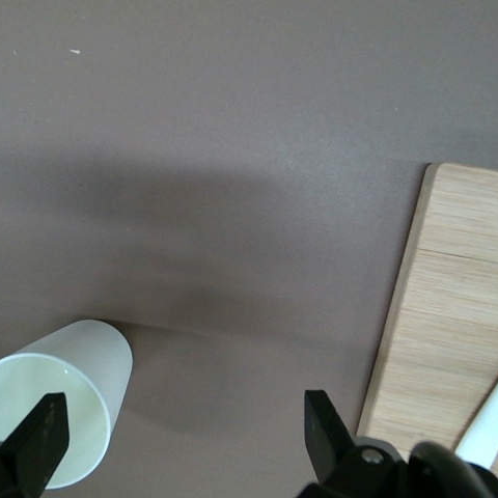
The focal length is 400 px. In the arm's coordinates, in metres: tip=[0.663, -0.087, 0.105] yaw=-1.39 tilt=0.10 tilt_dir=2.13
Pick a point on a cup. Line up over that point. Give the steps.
Cup: at (83, 362)
Where the gripper would land: (208, 315)
Gap right in the image ≈ -0.059 m
Gap up in the image ≈ -0.005 m
Image right, in the arm's axes = (cos(yaw), sin(yaw)) = (cos(-1.39), sin(-1.39)) = (0.180, -0.984)
Image up, in the arm's axes = (-sin(yaw), cos(yaw)) = (0.984, 0.180)
Move = gap right × image right + gap up × image up = -0.059 × (0.180, -0.984) + (-0.005) × (0.984, 0.180) = (-0.016, 0.057) m
New position = tip + move = (0.663, -0.087) + (-0.016, 0.057) = (0.647, -0.030) m
Length of the move = √((-0.016)² + 0.057²) = 0.059 m
Lined up already (within 0.02 m)? 0.059 ≥ 0.02, so no
